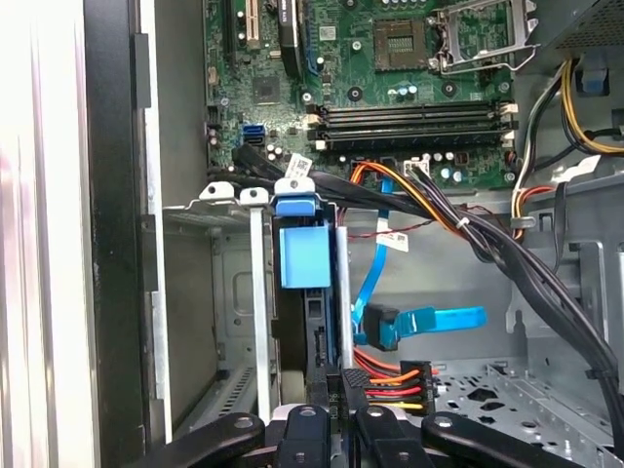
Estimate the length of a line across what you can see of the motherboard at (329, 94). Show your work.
Real size ≈ 24.5 cm
Edge pixels: (207, 94), (511, 94)
Size in the image = 511 − 207 = 304 px
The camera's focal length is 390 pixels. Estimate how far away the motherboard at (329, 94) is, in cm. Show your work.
Depth = focal length × real size ÷ size in the image = 390 × 24.5 ÷ 304 = 31.4 cm
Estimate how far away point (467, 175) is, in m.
0.307
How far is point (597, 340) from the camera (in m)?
0.193
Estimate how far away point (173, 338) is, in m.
0.223
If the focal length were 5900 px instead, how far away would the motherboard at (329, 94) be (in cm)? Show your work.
Depth = focal length × real size ÷ size in the image = 5900 × 24.5 ÷ 304 = 475.5 cm
